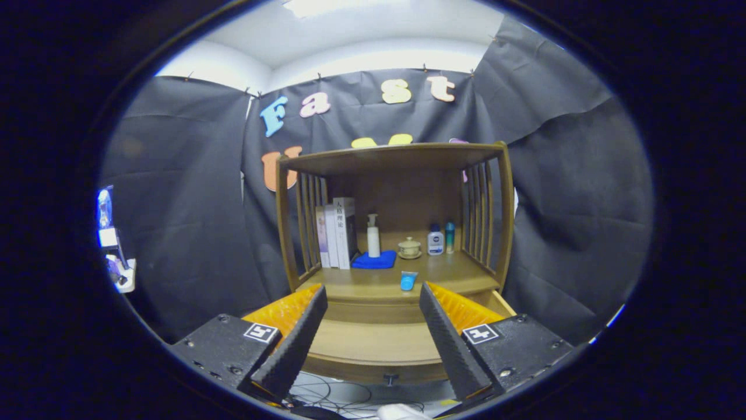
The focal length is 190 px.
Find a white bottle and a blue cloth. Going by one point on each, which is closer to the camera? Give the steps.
White bottle: pixel (374, 241), depth ≈ 67.7 cm
Blue cloth: pixel (366, 263), depth ≈ 60.5 cm
Depths: 60.5 < 67.7
Closer to the camera: blue cloth
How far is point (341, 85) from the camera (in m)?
1.118
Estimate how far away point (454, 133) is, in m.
1.114
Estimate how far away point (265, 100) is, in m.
1.063
